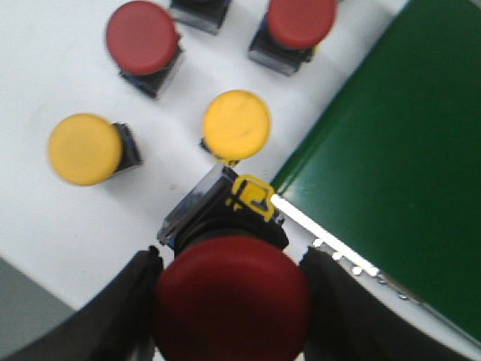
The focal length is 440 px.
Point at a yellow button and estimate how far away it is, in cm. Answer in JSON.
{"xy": [85, 145], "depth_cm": 23.2}
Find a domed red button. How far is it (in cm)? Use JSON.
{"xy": [231, 310], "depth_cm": 10.3}
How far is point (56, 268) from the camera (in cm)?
30.6
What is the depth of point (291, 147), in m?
0.31
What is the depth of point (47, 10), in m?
0.30
